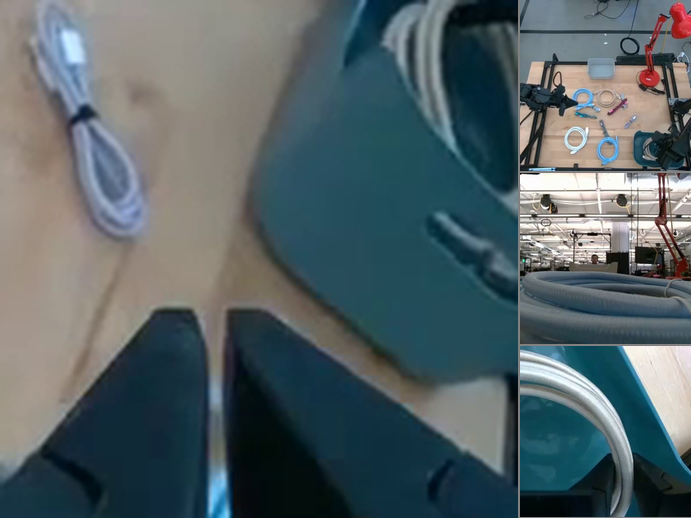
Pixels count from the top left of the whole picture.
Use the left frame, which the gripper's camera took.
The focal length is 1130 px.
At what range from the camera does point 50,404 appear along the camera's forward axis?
1.406 ft

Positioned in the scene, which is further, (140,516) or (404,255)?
(404,255)

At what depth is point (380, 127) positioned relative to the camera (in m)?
0.490

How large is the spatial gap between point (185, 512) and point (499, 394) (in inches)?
23.03

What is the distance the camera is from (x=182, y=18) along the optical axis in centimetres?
60.5

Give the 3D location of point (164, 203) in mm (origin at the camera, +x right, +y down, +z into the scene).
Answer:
(-45, -26, 525)

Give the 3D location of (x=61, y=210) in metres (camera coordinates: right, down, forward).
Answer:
(-0.086, -0.021, 0.478)

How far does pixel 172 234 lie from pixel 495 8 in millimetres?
201

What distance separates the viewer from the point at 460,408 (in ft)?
1.988

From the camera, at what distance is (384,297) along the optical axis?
1.782 ft

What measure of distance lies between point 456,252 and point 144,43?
0.191 meters

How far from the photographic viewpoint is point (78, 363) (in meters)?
0.446

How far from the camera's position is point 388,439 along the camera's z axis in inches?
3.16

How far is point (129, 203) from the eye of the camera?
1.610 ft

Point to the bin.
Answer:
[377,175]

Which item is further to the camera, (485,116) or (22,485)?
(485,116)

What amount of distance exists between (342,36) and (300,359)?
489 mm
